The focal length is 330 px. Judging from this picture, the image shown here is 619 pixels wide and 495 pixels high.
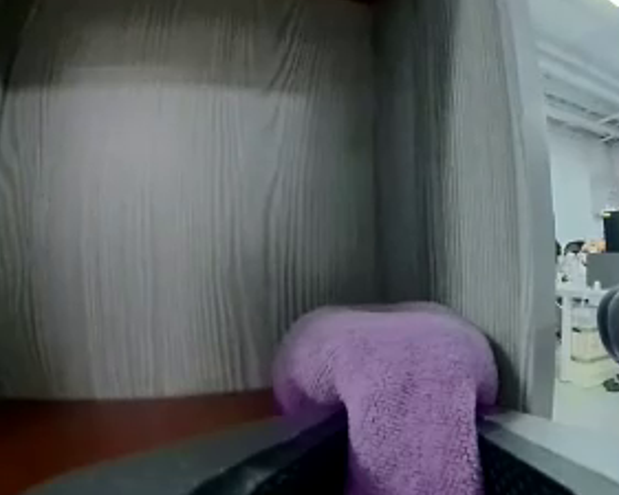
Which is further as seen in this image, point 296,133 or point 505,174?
point 296,133

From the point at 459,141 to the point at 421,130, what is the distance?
0.035m

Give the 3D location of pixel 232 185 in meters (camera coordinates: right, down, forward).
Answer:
(-0.046, -0.036, 0.200)

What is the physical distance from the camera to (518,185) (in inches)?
3.41

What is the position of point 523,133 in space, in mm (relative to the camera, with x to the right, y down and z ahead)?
(64, -36, 83)

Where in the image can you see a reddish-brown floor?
(34, 445)

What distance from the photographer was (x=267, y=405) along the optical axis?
17.6 cm

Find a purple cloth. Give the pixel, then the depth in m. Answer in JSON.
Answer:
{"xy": [402, 445], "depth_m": 0.074}

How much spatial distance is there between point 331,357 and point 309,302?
110 mm

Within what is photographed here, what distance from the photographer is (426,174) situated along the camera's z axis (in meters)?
0.146

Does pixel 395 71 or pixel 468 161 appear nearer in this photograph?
pixel 468 161

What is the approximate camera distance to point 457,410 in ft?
0.247

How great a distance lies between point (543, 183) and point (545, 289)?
0.110 feet

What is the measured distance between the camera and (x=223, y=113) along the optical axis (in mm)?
199

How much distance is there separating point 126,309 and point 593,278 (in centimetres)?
256.0

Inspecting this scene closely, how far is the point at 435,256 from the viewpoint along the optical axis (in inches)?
5.53

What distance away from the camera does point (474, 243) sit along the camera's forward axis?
110 millimetres

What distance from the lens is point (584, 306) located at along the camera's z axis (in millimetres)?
1870
